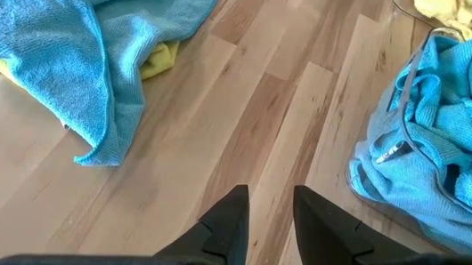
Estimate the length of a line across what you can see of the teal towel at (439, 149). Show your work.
Actual size ~ 19.8 cm
Endpoints: (439, 37), (439, 241)
Size in the image = 241 - 37 = 204 px
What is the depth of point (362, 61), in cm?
39.0
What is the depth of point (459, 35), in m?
0.453
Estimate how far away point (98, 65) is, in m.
0.271
